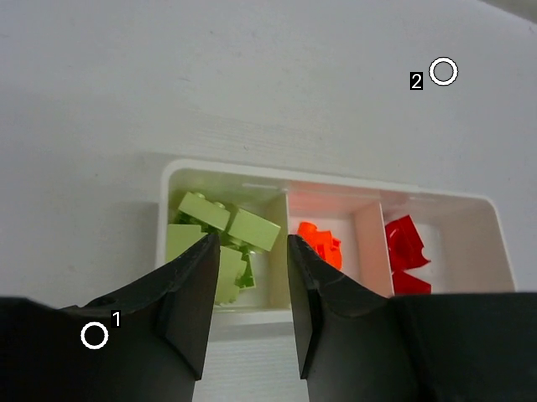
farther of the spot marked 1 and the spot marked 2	the spot marked 2
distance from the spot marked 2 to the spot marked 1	511 millimetres
